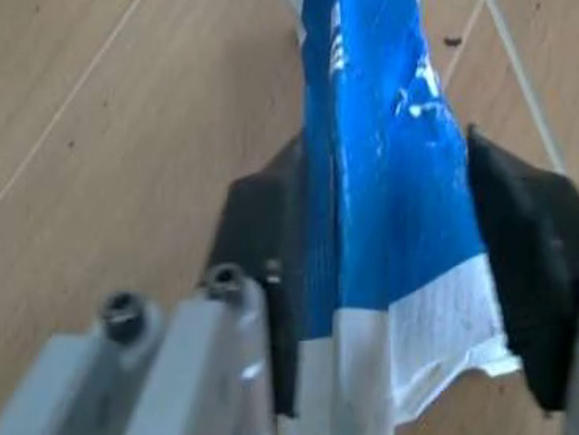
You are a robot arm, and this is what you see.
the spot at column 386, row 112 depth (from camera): 14.6 cm.
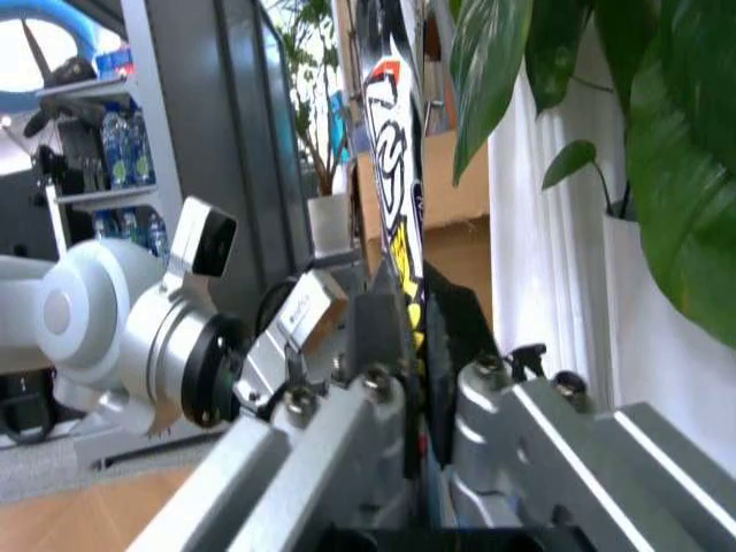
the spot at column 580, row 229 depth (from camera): 65.6 cm.
